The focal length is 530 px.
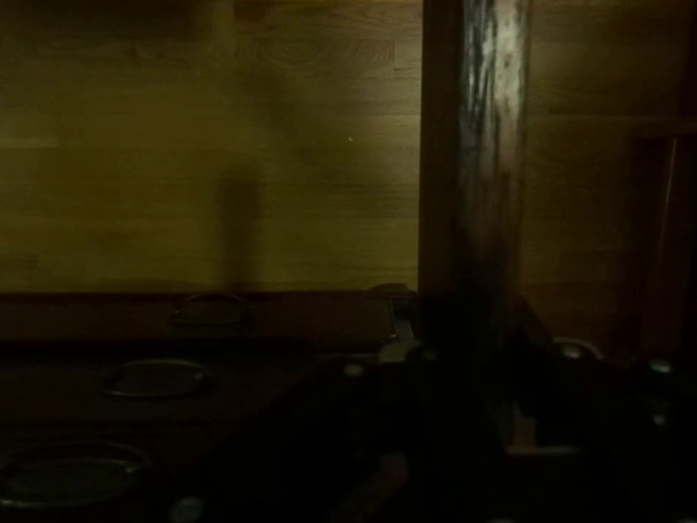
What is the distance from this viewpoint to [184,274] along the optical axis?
953mm

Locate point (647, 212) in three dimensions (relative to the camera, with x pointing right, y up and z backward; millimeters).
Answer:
(524, 86, -905)

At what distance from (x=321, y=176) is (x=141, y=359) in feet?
1.522

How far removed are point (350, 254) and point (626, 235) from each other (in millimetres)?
490

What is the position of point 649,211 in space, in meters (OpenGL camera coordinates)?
(0.526, 0.088, -0.904)

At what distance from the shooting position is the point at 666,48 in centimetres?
85.6

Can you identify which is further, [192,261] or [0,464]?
[192,261]

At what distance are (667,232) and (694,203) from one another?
0.058 m

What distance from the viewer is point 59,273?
95.7 centimetres

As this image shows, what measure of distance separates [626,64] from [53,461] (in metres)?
0.946

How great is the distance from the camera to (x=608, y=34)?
2.808 feet

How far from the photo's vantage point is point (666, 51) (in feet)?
2.810

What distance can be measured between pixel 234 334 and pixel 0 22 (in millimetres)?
680

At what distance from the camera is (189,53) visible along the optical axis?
88.3cm

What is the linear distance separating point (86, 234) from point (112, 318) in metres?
0.338

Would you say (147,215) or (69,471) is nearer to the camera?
(69,471)

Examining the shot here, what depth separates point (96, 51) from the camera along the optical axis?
88.6 cm

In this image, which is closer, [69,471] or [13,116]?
[69,471]

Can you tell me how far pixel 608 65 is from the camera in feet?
2.838

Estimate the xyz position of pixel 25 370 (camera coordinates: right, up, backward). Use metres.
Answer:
(-0.314, -0.107, -0.539)

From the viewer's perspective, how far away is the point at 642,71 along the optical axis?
34.02 inches
